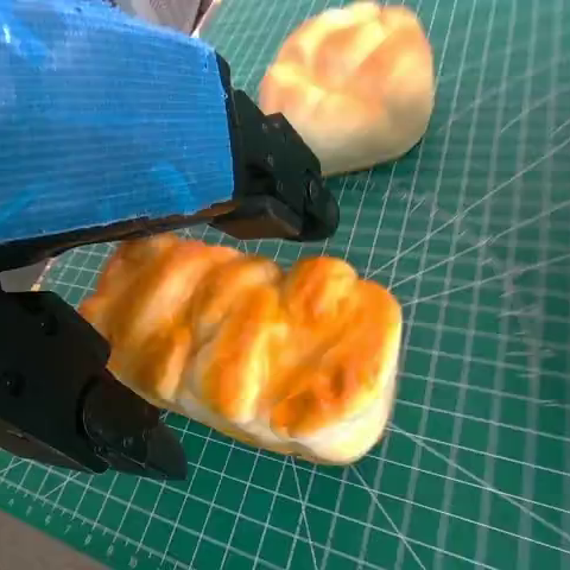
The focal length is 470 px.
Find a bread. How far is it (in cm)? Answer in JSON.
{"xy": [349, 76], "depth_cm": 18.0}
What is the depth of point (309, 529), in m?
0.140
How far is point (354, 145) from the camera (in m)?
0.190
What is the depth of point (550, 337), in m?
0.147
